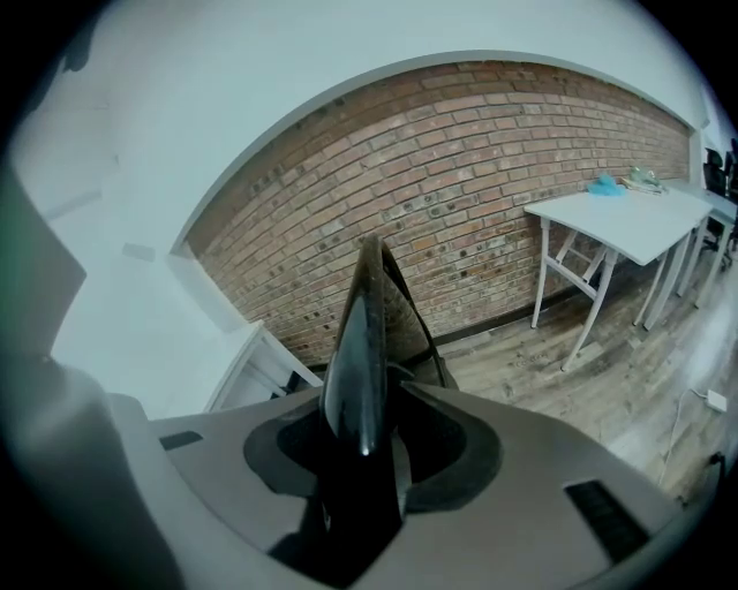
> Say the depth of the surface at column 434, row 288.
[A] 149cm [B] 88cm
B
> Is the surface at column 243, row 301 more than 200cm from where the picture was taken?
[A] No [B] Yes
A
> Let me know the depth of the surface at column 521, row 269.
[A] 391cm [B] 77cm [C] 228cm [D] 132cm
B
> Depth reading at the surface at column 482, row 380?
[A] 413cm [B] 138cm [C] 79cm [D] 238cm
C
> Compute the norm of the vector from the surface at column 521, row 269 to the surface at column 472, row 334.
[A] 145cm [B] 50cm [C] 86cm [D] 247cm
B
